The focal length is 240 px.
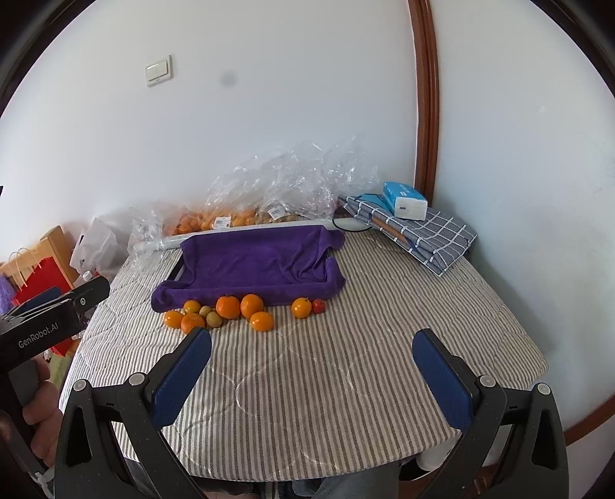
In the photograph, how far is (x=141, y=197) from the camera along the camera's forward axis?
0.62 meters

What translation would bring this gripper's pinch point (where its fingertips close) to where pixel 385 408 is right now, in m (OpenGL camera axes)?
(0.091, -0.149, -0.117)

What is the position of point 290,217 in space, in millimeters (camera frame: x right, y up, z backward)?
(-56, 117, -618)

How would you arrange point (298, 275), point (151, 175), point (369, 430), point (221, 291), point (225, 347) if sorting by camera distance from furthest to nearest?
point (151, 175)
point (298, 275)
point (221, 291)
point (225, 347)
point (369, 430)

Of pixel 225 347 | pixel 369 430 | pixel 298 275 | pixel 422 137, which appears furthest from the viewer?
pixel 422 137

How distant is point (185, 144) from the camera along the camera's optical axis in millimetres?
562

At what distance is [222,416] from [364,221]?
0.50 m

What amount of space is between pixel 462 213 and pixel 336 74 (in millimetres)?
543

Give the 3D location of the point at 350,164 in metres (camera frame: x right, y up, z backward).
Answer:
(0.082, 0.208, -0.475)

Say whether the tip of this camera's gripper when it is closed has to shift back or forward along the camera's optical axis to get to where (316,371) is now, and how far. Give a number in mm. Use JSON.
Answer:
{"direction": "forward", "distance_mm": 169}

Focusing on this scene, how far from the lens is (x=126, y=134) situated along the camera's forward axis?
48.8cm

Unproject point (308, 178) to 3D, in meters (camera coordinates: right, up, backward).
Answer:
(-0.011, 0.217, -0.595)

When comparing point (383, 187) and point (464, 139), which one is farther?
point (383, 187)

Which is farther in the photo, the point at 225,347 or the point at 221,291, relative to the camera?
the point at 221,291

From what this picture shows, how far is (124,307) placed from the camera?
0.40 metres

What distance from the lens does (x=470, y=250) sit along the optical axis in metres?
0.57

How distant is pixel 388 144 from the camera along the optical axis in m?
0.66

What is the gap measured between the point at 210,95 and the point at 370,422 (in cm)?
79.7

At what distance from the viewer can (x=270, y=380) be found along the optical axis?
0.944 feet

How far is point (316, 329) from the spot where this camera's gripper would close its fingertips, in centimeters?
23.9

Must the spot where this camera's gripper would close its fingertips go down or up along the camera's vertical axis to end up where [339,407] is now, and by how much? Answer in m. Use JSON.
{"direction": "down", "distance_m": 0.146}

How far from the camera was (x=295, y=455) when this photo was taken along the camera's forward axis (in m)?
0.20

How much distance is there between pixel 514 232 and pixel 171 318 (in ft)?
2.38

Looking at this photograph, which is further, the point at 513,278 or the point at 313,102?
the point at 313,102

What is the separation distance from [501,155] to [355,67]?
1.522ft

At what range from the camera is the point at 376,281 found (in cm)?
43.6

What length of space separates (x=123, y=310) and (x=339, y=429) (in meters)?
0.48
